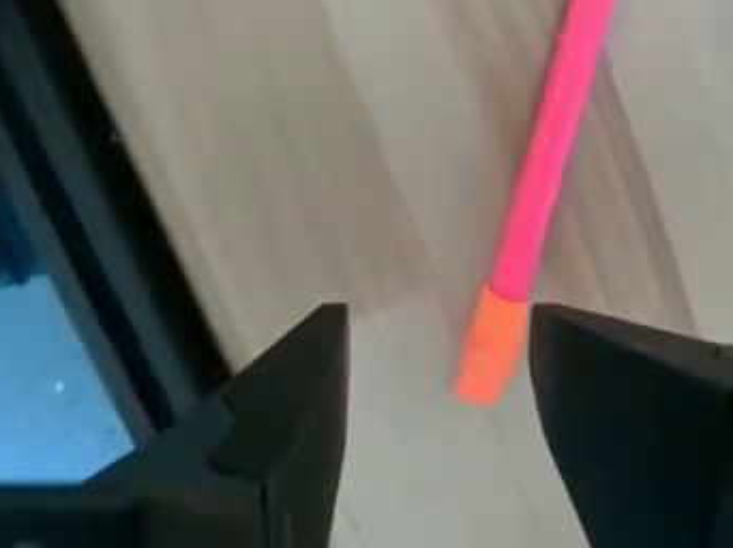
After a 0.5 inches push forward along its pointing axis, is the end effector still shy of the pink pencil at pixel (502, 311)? Yes
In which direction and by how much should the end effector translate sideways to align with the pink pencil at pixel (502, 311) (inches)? 0.5 inches to the right
